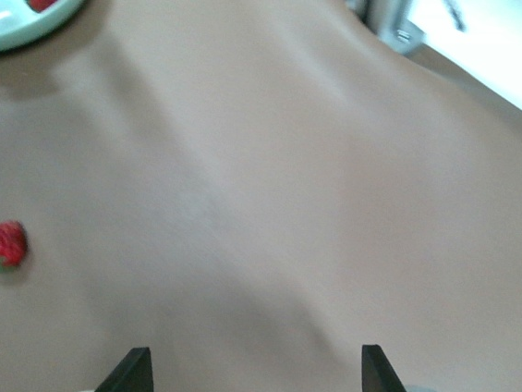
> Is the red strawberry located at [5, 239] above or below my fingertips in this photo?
Above.
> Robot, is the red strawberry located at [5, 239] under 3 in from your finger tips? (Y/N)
N.
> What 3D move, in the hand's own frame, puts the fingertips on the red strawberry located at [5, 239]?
6.9 in to the left, 1.6 in up, 3.2 in forward.
